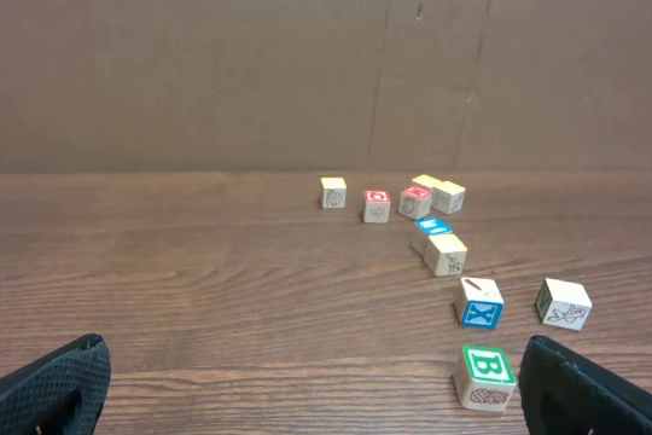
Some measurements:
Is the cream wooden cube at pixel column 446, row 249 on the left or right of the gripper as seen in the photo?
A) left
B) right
B
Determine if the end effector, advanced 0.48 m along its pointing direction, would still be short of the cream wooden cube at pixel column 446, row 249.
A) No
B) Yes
A
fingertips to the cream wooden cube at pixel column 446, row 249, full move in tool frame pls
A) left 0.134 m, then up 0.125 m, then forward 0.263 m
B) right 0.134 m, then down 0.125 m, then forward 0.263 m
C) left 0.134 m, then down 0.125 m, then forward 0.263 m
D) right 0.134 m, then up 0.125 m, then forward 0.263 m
B
